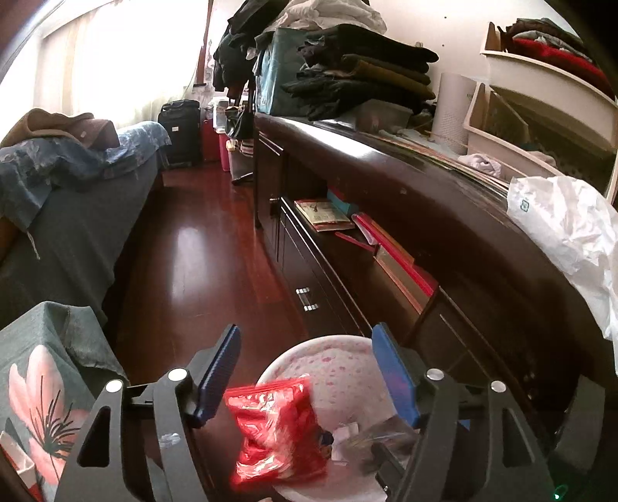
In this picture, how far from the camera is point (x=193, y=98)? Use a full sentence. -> Point (x=193, y=98) is at a depth of 76.3 inches.
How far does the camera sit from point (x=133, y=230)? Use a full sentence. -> The distance between the lens and point (x=133, y=230) is 46.2 inches.
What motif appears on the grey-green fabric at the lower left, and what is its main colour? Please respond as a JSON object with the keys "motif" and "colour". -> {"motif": "flower", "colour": "pink"}
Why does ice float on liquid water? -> Ice floats because water expands as it freezes, which makes ice less dense than liquid water.
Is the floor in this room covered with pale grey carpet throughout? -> No, the visible floor is a glossy, dark reddish-brown surface rather than pale grey carpet.
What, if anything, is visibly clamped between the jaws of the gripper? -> Nothing visibly clamped; the jaws are open.
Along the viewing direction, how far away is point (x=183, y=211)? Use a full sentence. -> In this image, the depth of point (x=183, y=211) is roughly 56.2 inches.
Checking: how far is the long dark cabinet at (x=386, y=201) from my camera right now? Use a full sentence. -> The camera is separated from the long dark cabinet at (x=386, y=201) by 11.1 inches.
